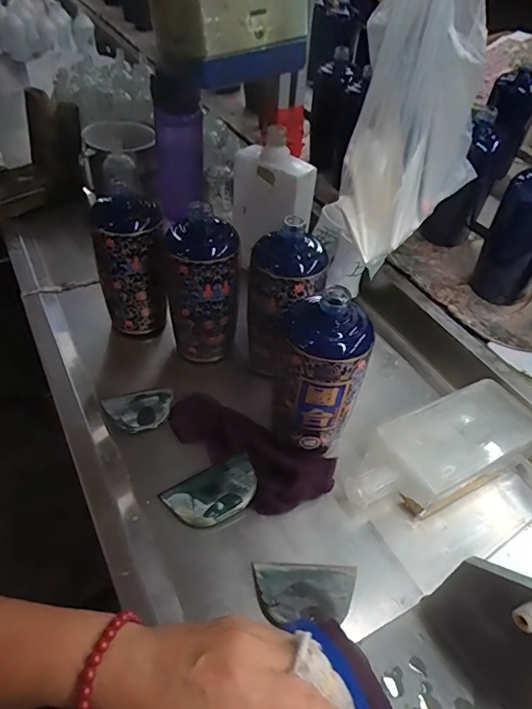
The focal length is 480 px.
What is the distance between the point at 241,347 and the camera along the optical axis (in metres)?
0.637

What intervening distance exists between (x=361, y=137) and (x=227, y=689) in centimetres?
45.9

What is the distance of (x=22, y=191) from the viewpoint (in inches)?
31.61

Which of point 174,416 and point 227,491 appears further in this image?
point 174,416

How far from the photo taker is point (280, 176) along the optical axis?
625mm

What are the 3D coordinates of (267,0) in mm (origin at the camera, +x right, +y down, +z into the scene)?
(0, -368, 521)

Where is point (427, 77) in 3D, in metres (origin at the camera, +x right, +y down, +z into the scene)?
(0.140, -0.240, 0.434)

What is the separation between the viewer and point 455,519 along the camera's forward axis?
0.463 metres

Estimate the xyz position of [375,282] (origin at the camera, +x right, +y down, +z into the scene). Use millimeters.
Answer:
(166, -107, 738)

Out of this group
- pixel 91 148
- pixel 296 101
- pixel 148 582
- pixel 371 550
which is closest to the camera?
pixel 148 582

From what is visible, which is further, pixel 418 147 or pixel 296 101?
pixel 296 101

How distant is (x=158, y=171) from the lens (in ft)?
2.713

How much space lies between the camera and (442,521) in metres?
0.463

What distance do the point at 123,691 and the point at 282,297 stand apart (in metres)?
0.361

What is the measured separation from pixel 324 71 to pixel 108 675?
3.056 ft

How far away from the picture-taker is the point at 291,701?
0.237 m

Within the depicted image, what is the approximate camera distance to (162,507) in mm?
455

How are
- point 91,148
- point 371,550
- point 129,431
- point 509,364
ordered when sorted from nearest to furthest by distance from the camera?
1. point 371,550
2. point 129,431
3. point 509,364
4. point 91,148

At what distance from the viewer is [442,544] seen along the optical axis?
1.472ft

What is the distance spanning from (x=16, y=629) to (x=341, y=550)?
0.921 feet

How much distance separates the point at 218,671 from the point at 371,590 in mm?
221

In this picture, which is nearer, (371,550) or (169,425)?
(371,550)

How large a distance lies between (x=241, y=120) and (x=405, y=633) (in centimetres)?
110.5
